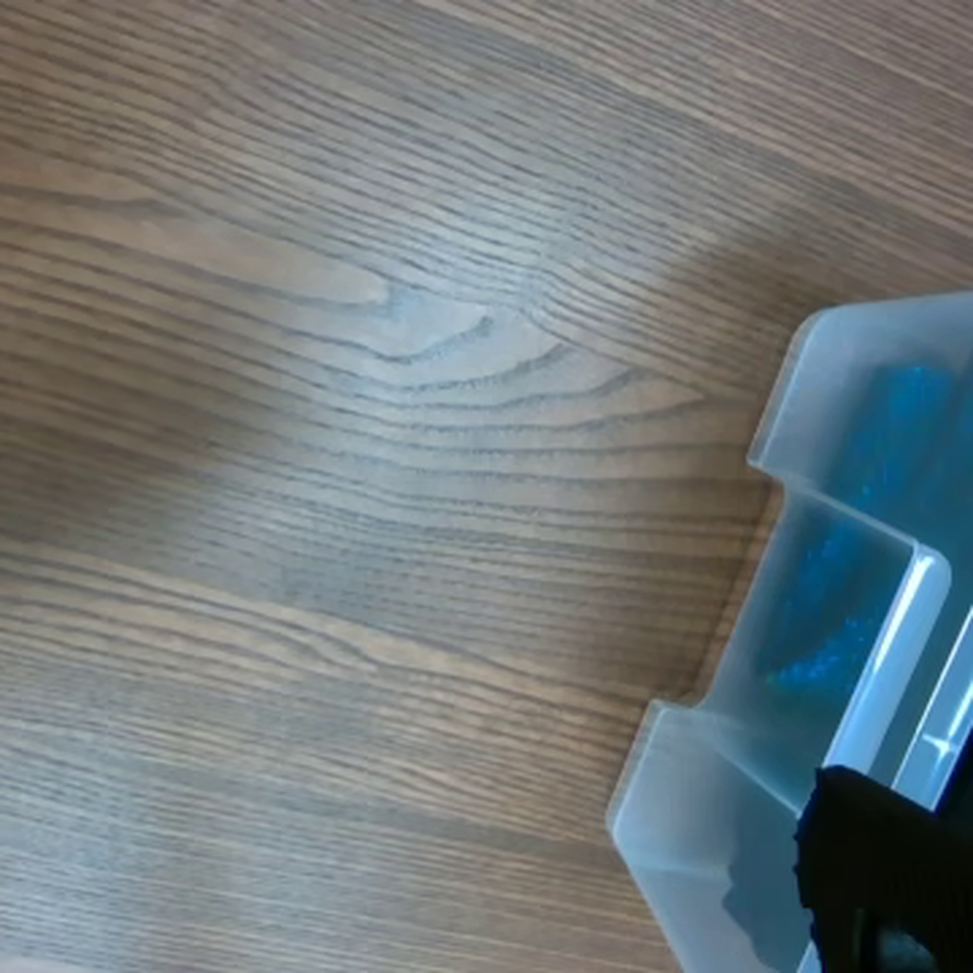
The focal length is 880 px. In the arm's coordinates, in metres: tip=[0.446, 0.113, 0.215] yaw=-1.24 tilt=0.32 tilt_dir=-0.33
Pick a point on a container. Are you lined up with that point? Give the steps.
Container: pixel (952, 382)
Going straight down, the gripper lands at: (244, 461)
Gap right in the image: about 0.251 m
Gap up in the image: about 0.030 m
Image right, in the arm's axes = (cos(yaw), sin(yaw)) = (cos(-1.24), sin(-1.24)) = (0.325, -0.946)
Image up, in the arm's axes = (-sin(yaw), cos(yaw)) = (0.946, 0.325)
Move = gap right * image right + gap up * image up = 0.251 * (0.325, -0.946) + 0.030 * (0.946, 0.325) = (0.110, -0.228) m
Goal = tip + move = (0.446, 0.113) + (0.110, -0.228) = (0.556, -0.115) m
Length of the move = sqrt(0.110^2 + (-0.228)^2) = 0.253 m
Lined up (within 0.02 m)? 0.253 >= 0.02, so no
